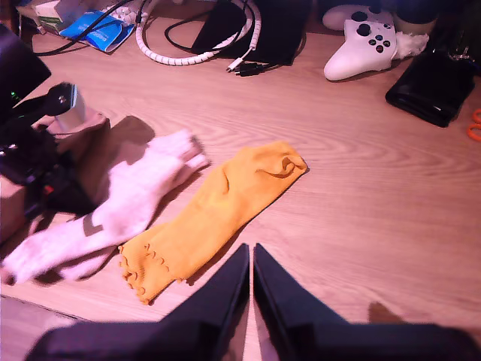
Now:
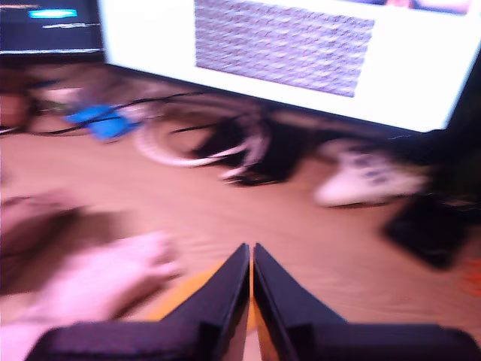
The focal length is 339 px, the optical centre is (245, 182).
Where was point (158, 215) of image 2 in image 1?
[176, 116]
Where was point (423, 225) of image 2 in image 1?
[428, 83]
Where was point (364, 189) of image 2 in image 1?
[370, 56]
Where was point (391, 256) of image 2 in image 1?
[397, 119]
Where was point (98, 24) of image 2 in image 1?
out of view
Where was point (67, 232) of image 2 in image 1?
[101, 144]
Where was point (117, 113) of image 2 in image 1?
[109, 18]
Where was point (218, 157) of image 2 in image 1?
[221, 48]
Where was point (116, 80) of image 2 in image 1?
out of view
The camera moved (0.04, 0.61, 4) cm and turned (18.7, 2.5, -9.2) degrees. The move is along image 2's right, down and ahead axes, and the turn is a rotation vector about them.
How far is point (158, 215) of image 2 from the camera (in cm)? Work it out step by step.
In image 1: (176, 116)
Lens distortion: small
Without the rotation = (176, 116) rotated by (-18.7, -2.5, 9.2) degrees = (164, 216)
Disparity in x = 164 - 158 = 6 px, too small to triangulate
Depth ~ 49.0 cm
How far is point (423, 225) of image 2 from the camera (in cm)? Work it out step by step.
In image 1: (428, 83)
Lens distortion: small
Without the rotation = (428, 83) rotated by (-18.7, -2.5, 9.2) degrees = (409, 224)
Disparity in x = 409 - 423 = -14 px
Pixels from centre = 409 - 245 = 164 px
Depth = (focal length * move right - pixels from centre * move ahead) / disparity = (339 * 0.04 - 164 * 4) / (-14) = (13.56 - 656) / (-14) = -642.44 / (-14) = 45.9 cm
